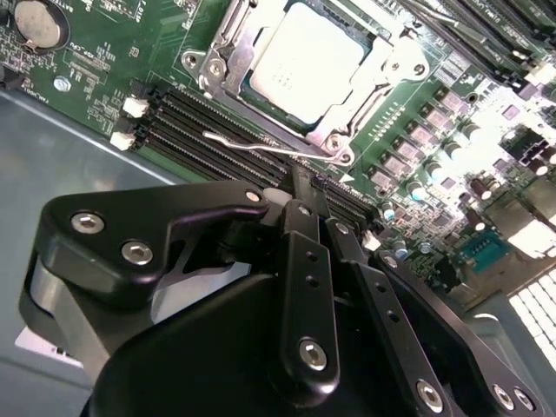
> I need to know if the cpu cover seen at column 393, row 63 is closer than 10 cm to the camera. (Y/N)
N.
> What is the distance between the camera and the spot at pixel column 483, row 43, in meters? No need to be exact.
0.15 m.
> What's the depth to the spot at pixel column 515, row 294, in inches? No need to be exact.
7 in.
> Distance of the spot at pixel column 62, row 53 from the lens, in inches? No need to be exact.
7 in.
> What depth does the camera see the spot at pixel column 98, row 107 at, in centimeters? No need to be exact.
18 cm.
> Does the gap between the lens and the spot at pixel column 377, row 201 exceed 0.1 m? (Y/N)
Y.
